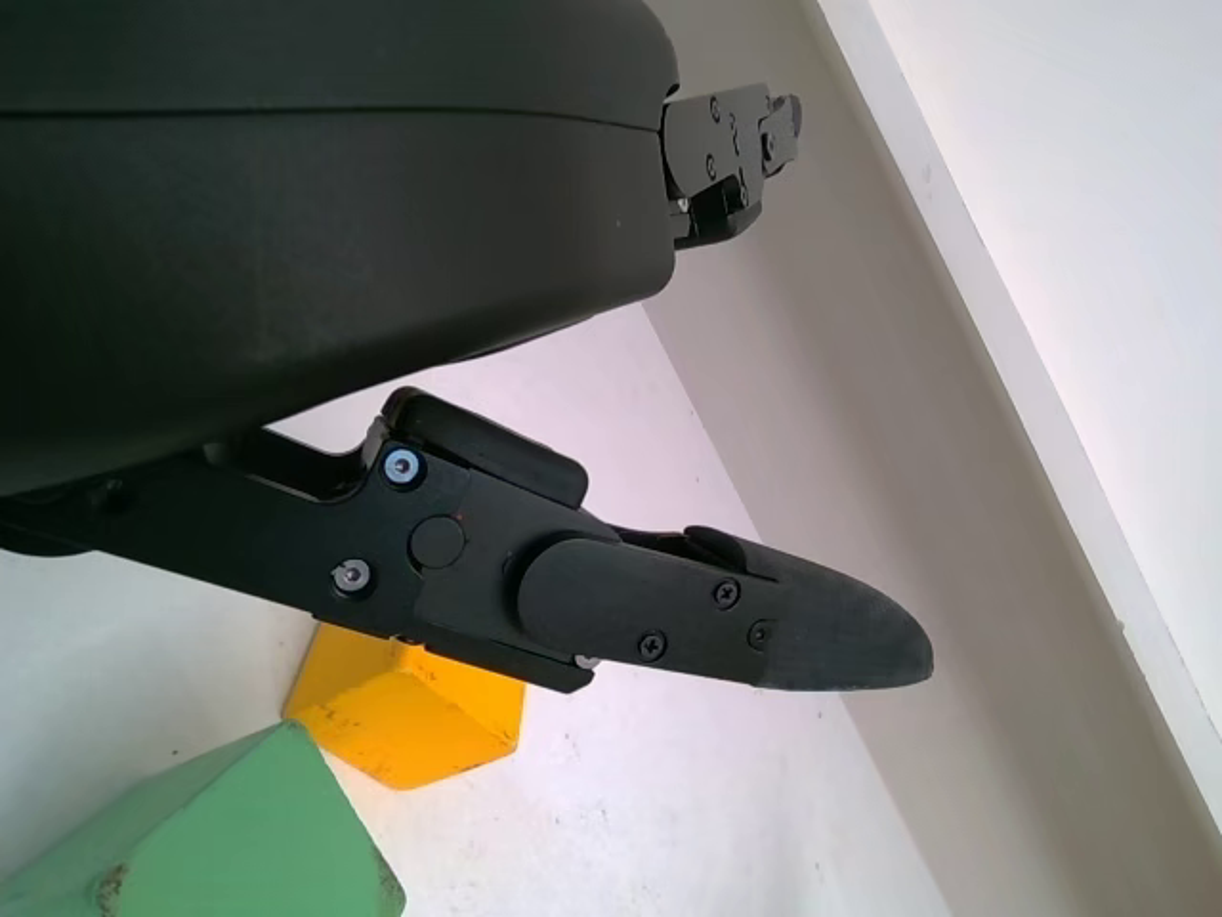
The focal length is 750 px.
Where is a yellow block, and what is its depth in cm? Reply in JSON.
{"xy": [403, 711], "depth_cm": 19.5}
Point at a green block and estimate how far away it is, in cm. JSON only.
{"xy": [212, 841], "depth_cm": 12.3}
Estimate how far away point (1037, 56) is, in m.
0.471
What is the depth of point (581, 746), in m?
0.307
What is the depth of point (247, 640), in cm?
20.2
